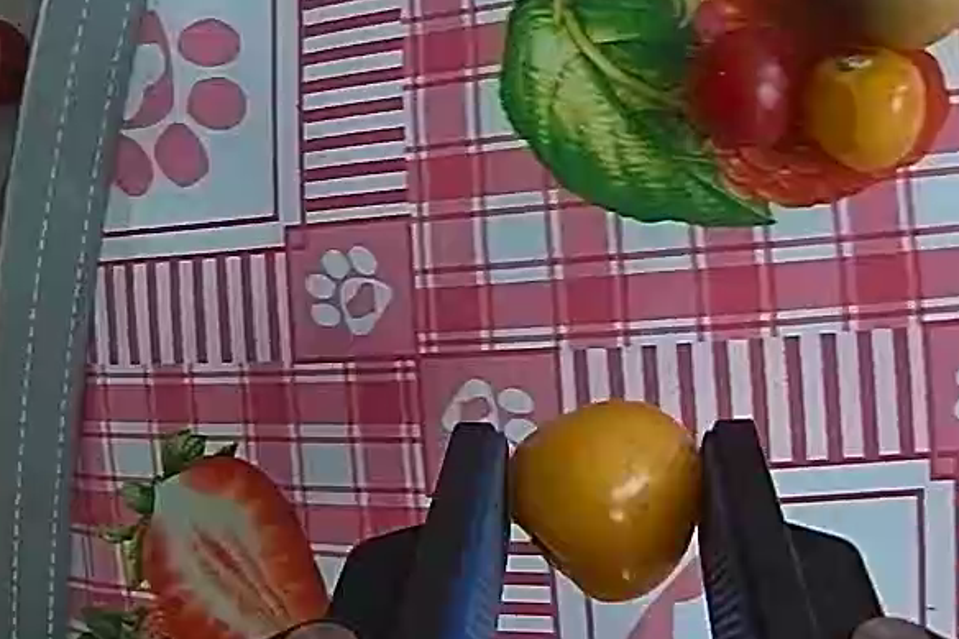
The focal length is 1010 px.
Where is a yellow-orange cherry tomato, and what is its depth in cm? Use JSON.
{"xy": [864, 99], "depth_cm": 16.6}
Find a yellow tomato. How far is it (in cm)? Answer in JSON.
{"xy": [608, 485], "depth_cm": 11.5}
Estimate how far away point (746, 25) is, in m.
0.191
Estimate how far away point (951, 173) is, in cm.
17.9
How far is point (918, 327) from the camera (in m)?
0.178
